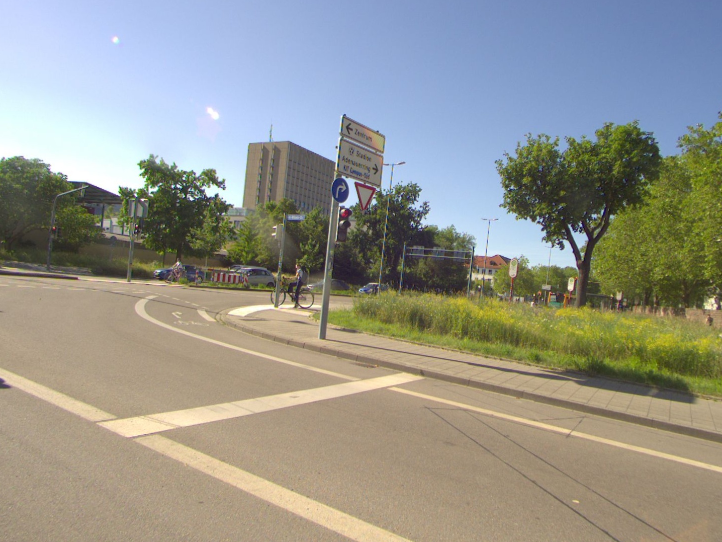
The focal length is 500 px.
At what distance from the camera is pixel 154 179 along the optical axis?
5372 centimetres

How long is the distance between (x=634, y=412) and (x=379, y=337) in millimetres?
7009

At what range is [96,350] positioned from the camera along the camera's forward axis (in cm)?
813

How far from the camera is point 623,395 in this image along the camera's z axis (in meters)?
8.96

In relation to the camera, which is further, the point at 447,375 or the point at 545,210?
the point at 545,210

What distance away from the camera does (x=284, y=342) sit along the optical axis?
11775 mm

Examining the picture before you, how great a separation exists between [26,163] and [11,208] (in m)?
5.02

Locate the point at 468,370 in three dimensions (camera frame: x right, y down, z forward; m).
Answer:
(2.20, 1.95, 10.00)

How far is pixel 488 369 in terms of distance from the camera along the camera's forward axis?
10352mm

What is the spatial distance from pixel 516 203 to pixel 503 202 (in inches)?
26.3

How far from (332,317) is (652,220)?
106 feet

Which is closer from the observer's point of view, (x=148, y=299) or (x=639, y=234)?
(x=148, y=299)

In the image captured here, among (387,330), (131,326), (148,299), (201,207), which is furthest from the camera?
(201,207)

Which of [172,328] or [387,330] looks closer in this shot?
[172,328]

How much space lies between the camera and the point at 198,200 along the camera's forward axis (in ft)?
186

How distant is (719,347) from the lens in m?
11.4

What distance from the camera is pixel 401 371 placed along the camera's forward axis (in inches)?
387

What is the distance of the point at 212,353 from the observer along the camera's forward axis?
30.5 feet

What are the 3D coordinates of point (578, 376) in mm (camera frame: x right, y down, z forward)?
(4778, 2216, 10617)

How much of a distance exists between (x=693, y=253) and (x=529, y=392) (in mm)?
36898

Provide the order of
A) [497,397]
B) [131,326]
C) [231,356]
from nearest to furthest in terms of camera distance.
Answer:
[497,397] < [231,356] < [131,326]

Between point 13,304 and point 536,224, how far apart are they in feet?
73.3

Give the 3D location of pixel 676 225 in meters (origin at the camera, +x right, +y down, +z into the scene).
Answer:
(25.86, -3.59, 39.91)
